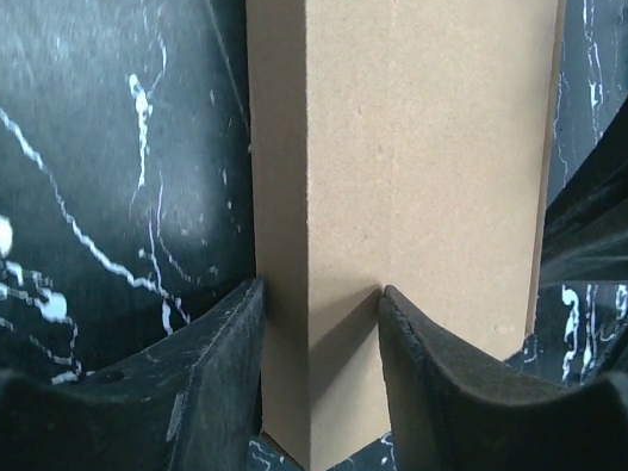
<question>Which is nearer in depth, the spot at pixel (424, 389) or the box at (405, 125)?
1. the spot at pixel (424, 389)
2. the box at (405, 125)</question>
<answer>1. the spot at pixel (424, 389)</answer>
<question>nearer the camera? the spot at pixel (238, 101) or the spot at pixel (318, 55)
1. the spot at pixel (238, 101)
2. the spot at pixel (318, 55)</question>
<answer>2. the spot at pixel (318, 55)</answer>
<question>Is the spot at pixel (142, 0) in front of the spot at pixel (176, 371), as seen from the camera?
1. Yes
2. No</question>
<answer>2. No</answer>
<question>What distance is the spot at pixel (334, 249) from the camera at?
1. 0.059 m
2. 0.130 m</question>
<answer>2. 0.130 m</answer>
<question>How far does the camera sit from the spot at pixel (337, 264)?
1. 0.062 m
2. 0.131 m
3. 0.277 m
4. 0.029 m</question>
<answer>2. 0.131 m</answer>
<question>Can you measure the spot at pixel (334, 249) to the box at (405, 125)?
1. 0.094 m
2. 0.045 m
3. 0.197 m
4. 0.415 m</question>
<answer>2. 0.045 m</answer>
<question>Estimate the true distance between the spot at pixel (337, 264) and the spot at pixel (238, 101).
1. 0.100 m
2. 0.056 m</question>
<answer>2. 0.056 m</answer>
